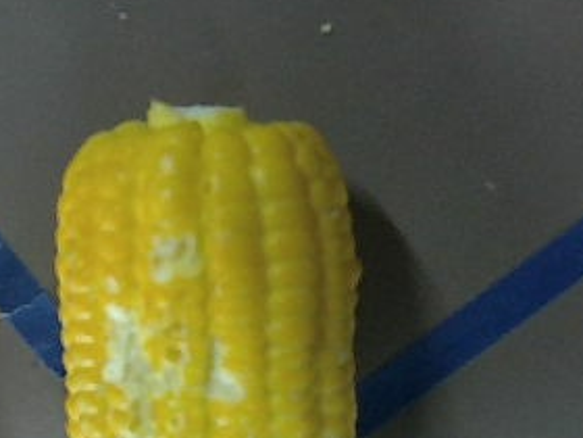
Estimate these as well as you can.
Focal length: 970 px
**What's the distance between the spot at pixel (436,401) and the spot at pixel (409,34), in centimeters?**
7.3 cm

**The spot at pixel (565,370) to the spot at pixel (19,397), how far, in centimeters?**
11.0 cm

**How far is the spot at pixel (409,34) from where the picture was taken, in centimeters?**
18.8 cm

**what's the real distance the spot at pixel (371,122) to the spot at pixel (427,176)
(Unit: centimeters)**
1.5 cm

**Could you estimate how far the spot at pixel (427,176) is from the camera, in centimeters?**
19.1 cm

